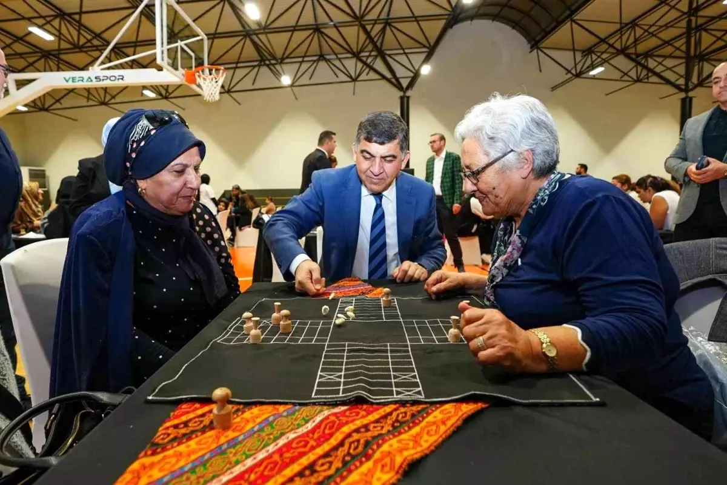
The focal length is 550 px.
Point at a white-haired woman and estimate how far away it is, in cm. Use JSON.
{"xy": [570, 269], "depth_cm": 105.6}
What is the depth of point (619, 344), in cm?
94.4
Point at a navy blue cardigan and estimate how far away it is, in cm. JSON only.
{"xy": [608, 294], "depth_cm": 99.0}
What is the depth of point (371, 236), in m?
1.997
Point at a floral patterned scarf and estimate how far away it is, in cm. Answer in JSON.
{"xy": [517, 237], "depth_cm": 117.8}
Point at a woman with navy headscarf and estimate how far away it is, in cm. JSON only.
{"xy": [139, 261], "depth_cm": 141.0}
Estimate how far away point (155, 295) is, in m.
1.415
